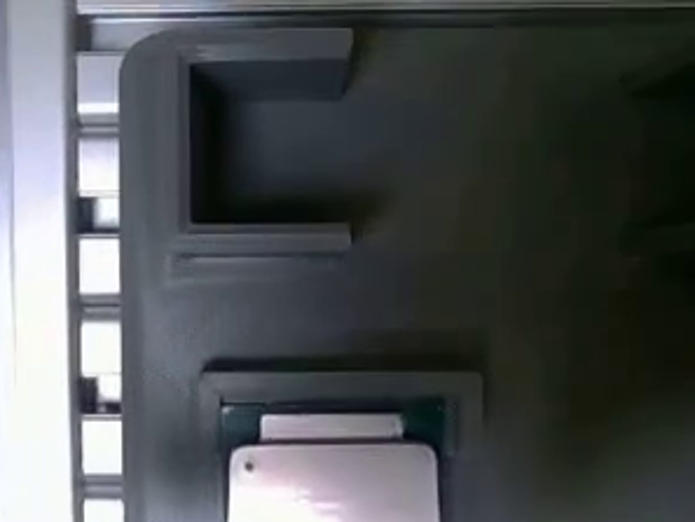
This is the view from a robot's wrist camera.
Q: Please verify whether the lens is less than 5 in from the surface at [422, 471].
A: no
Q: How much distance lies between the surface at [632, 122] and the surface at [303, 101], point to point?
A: ~3 in
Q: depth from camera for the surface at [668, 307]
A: ~8 in
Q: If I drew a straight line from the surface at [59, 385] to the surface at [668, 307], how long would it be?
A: ~5 in
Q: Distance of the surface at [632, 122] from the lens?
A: ~8 in
